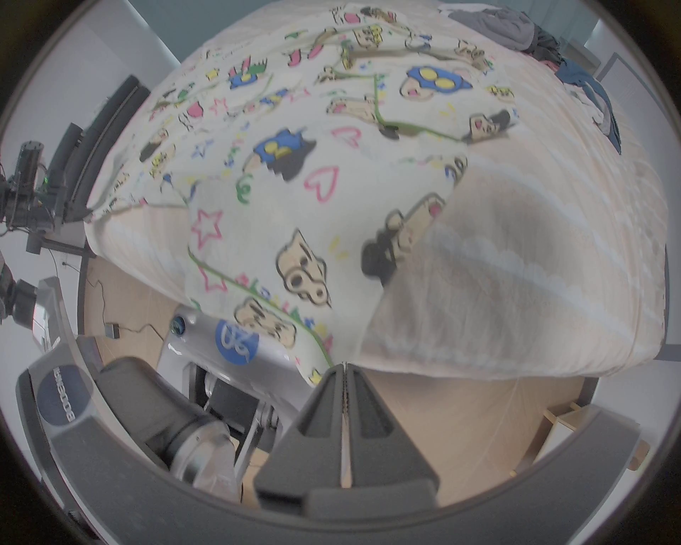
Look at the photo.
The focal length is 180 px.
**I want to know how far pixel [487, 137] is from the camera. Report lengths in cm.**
Roughly 10.6 cm.

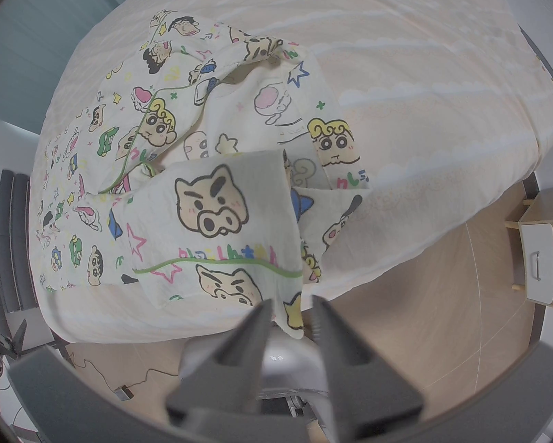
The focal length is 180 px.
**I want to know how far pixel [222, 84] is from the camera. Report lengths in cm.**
Roughly 13.5 cm.

